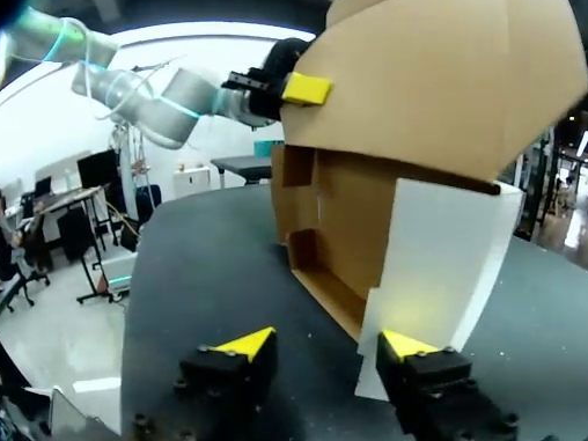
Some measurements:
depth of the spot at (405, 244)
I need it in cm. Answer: 8.9
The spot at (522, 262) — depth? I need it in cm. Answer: 26.6
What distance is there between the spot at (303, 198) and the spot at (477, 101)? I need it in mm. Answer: 219
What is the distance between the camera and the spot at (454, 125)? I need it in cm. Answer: 8.0
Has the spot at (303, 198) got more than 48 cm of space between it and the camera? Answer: no
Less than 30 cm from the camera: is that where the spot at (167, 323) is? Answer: yes
